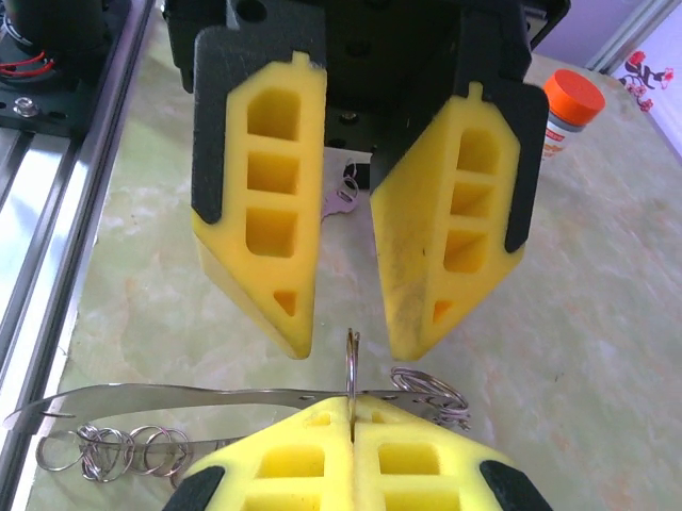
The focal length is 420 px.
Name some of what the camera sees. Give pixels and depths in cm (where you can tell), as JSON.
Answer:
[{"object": "small silver wire ring", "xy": [351, 362]}, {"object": "flat silver-grey metal key", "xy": [160, 399], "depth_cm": 22.4}]

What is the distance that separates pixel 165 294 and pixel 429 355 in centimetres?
18.0

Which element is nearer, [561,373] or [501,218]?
[501,218]

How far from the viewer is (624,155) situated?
0.551 metres

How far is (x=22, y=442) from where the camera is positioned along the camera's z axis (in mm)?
197

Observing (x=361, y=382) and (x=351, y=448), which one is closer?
(x=351, y=448)

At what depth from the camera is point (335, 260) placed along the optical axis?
30.9 centimetres

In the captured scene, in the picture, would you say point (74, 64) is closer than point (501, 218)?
No

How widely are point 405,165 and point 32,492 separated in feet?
0.720

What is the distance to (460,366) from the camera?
11.61 inches

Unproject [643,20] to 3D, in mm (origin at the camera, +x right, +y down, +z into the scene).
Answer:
(493, -388, 677)

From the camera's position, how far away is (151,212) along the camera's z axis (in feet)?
0.925

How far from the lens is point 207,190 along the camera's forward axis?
0.082 meters

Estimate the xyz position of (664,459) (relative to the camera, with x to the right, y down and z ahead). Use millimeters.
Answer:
(240, 152, 308)

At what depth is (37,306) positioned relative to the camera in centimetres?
23.0

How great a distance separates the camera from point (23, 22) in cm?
29.0

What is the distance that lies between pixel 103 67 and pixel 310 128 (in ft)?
1.084
